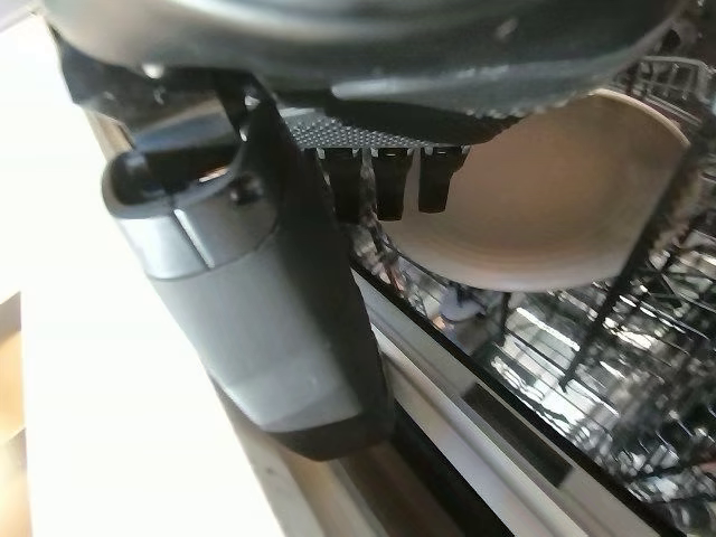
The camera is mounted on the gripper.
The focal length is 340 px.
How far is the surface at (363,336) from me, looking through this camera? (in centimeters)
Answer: approx. 7.9cm
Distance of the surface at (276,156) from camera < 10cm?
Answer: yep
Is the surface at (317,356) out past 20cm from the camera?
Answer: nope
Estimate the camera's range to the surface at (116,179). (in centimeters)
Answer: approx. 6.0cm
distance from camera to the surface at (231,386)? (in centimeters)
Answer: approx. 7.6cm
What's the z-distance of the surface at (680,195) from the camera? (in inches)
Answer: approx. 7.8in
